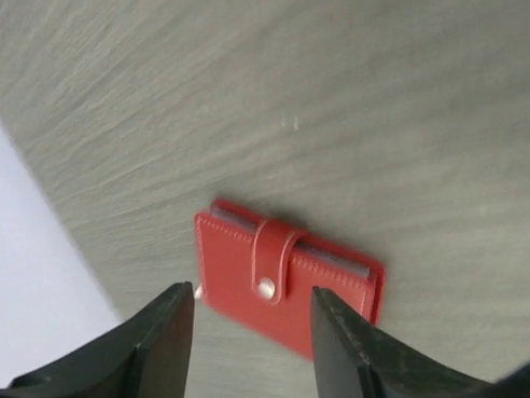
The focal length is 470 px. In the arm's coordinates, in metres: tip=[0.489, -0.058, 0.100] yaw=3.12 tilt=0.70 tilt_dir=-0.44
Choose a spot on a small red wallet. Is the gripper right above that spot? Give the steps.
Small red wallet: at (266, 259)
Going straight down, the gripper lands at: (363, 192)
Offset right in the picture ≈ -0.036 m
Offset up in the picture ≈ -0.043 m
Picture right, in the arm's axes = (cos(yaw), sin(yaw)) = (cos(3.12), sin(3.12)) = (-1.000, 0.022)
Picture up, in the arm's axes = (-sin(yaw), cos(yaw)) = (-0.022, -1.000)
Move = offset right × picture right + offset up × picture up = -0.036 × (-1.000, 0.022) + (-0.043) × (-0.022, -1.000) = (0.037, 0.042) m
Goal = tip + move = (0.489, -0.058) + (0.037, 0.042) = (0.526, -0.016) m
Length of the move = √(0.037² + 0.042²) = 0.056 m
Lined up (within 0.02 m)? 0.056 ≥ 0.02, so no
